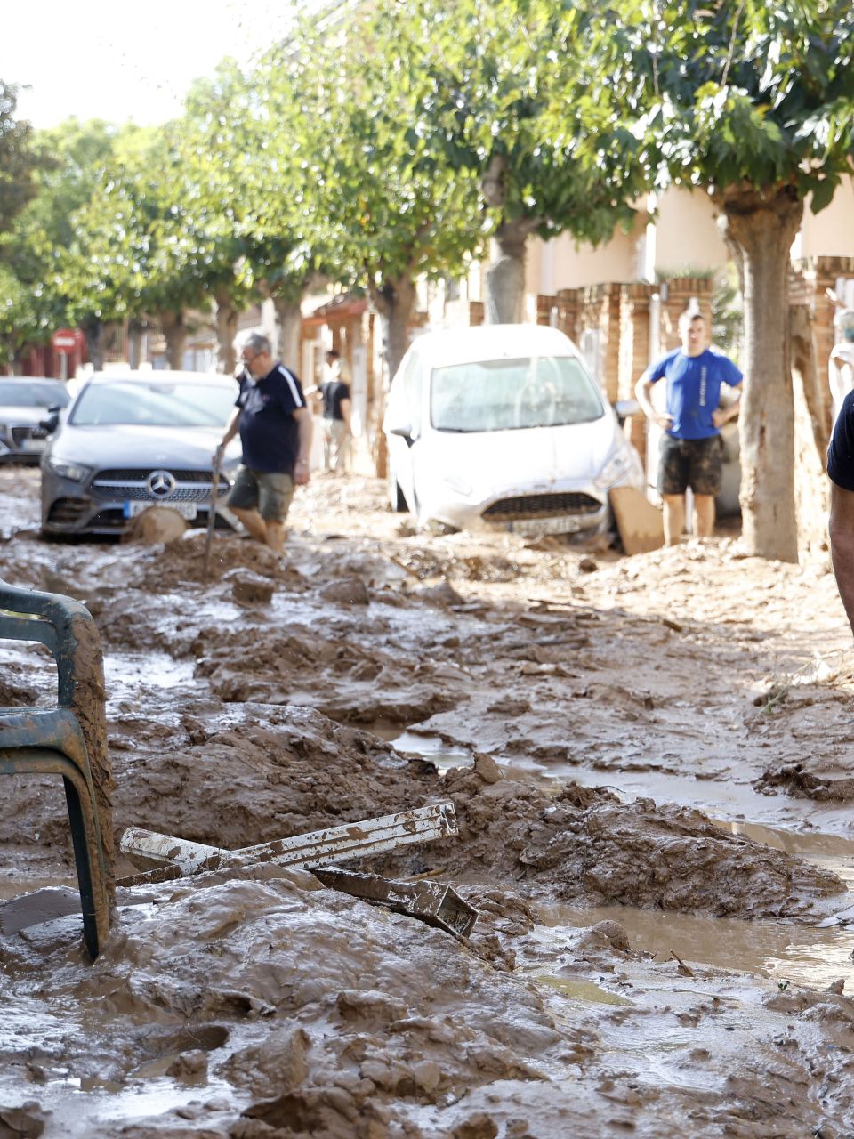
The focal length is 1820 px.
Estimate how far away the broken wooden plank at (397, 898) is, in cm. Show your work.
Edge pixels: (314, 869), (472, 930)
Actual size: about 40.5 cm
Size in pixels = sqrt((472 - 314)^2 + (930 - 869)^2) = 169 px
Depth = focal length * actual size / size in pixels = 1820 * 40.5 / 169 = 436.2 cm
